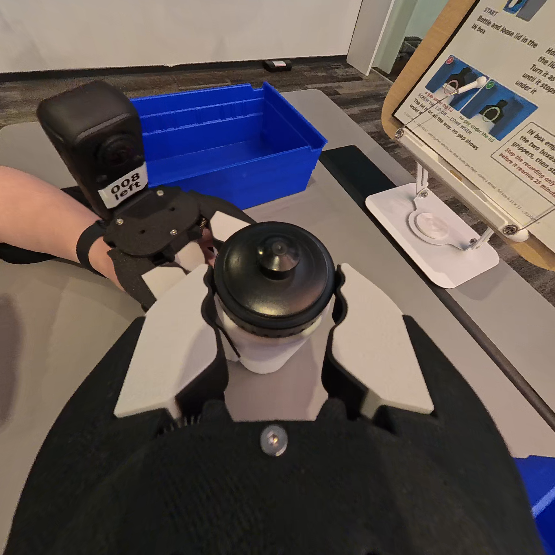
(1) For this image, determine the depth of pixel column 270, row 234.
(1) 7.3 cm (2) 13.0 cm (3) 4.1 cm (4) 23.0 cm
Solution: 2
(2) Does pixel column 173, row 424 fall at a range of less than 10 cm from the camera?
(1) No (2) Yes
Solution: 2
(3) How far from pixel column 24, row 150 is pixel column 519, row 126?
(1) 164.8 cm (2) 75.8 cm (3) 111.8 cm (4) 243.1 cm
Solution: 2
